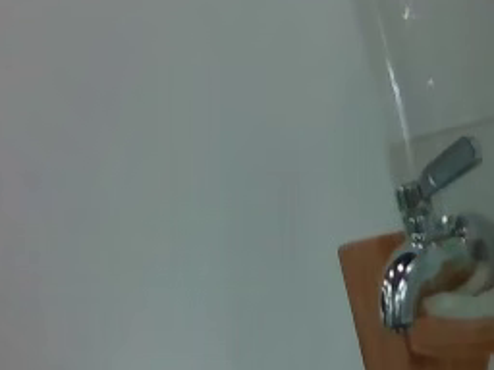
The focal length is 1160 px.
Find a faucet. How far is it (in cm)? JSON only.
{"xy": [452, 253], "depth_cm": 45.6}
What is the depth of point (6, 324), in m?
1.015
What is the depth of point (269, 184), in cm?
77.9
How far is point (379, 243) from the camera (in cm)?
52.6
